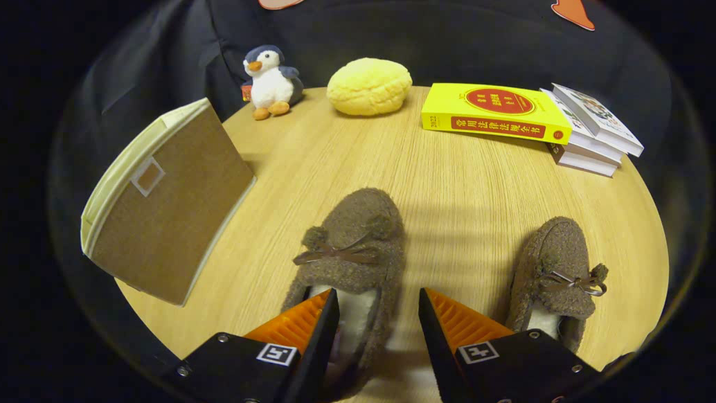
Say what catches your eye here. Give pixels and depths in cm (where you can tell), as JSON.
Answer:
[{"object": "yellow bun-shaped cushion", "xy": [368, 86], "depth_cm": 36.1}, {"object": "toy penguin", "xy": [271, 82], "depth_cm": 45.9}, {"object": "box", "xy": [168, 207]}, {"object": "yellow book", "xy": [495, 112], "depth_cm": 29.9}]

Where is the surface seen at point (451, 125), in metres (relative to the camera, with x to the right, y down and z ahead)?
(0.157, -0.150, 0.344)

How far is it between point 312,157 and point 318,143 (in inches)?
1.68

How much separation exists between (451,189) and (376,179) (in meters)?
0.104

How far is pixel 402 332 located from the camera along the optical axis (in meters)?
0.178

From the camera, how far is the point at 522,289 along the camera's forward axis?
5.31 inches

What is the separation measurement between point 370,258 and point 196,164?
248 millimetres

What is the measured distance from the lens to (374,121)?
0.417 m

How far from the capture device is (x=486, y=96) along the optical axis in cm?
34.4

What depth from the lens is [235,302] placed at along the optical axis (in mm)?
220

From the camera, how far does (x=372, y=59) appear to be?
0.369m

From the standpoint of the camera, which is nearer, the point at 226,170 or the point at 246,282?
the point at 246,282

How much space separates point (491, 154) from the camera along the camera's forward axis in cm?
30.6

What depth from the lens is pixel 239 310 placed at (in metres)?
0.213

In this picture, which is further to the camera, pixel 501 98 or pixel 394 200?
pixel 501 98

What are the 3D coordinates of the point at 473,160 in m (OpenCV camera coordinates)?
(0.171, -0.070, 0.304)

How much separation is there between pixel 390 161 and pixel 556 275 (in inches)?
10.86

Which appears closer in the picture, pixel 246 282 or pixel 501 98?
pixel 246 282
